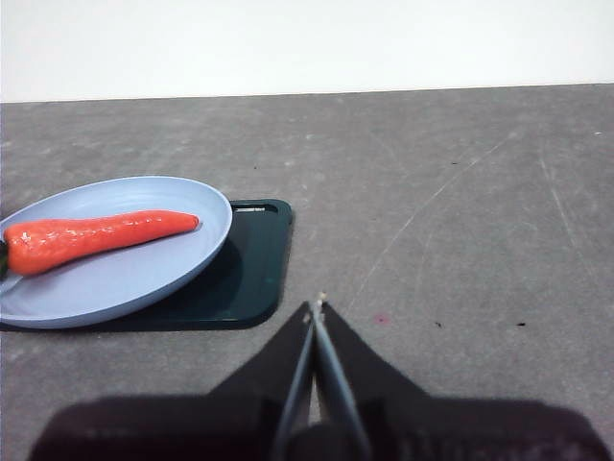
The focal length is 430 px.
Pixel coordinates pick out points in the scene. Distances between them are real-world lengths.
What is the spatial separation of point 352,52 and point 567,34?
0.327 m

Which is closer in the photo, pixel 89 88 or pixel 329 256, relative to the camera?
pixel 329 256

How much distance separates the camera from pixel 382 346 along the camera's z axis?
0.891 ft

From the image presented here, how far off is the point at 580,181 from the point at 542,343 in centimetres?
23.4

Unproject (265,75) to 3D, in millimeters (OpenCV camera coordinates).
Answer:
(-82, -256, 722)

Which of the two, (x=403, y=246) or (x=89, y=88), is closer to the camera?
(x=403, y=246)

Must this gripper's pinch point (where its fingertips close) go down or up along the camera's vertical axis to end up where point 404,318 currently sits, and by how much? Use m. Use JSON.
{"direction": "down", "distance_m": 0.030}

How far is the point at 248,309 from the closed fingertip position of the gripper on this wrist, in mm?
180

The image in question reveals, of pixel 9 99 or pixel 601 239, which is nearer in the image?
pixel 601 239

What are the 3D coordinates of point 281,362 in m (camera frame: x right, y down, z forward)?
(-0.007, 0.028, 0.091)

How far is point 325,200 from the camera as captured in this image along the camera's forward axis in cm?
42.8

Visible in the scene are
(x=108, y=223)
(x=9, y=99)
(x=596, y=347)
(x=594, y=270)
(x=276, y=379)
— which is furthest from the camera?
(x=9, y=99)

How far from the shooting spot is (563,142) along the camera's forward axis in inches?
19.98

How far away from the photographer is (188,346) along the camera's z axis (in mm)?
282

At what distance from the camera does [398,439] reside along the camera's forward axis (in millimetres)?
52

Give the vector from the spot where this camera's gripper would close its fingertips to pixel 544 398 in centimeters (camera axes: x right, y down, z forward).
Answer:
(12.4, 6.2, 11.3)

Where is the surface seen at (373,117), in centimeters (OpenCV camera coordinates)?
(8.4, -16.0, 61.9)

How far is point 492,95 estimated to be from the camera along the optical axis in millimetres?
670

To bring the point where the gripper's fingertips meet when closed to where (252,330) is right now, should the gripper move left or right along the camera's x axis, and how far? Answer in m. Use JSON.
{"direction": "left", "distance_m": 0.042}

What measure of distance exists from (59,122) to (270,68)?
33.6 cm

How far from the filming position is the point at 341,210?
1.347ft

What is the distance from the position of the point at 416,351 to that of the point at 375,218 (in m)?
0.154

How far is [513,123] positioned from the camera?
0.571 m

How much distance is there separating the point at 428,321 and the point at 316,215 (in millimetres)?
159

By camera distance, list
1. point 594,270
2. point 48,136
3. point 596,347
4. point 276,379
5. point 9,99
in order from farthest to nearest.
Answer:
point 9,99, point 48,136, point 594,270, point 596,347, point 276,379

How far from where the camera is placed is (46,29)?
0.704m

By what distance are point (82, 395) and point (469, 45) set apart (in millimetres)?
686
